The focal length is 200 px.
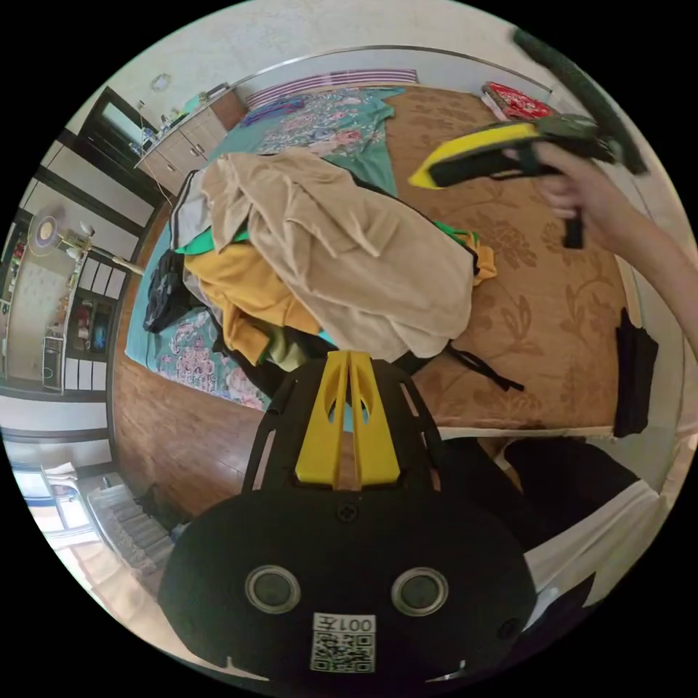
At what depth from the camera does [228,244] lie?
0.858 ft

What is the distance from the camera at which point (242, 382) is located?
1.563 ft

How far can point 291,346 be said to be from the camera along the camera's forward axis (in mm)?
392

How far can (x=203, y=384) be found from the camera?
506 mm

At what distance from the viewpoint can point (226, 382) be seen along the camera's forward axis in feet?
1.601

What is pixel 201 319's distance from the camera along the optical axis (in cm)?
54.1
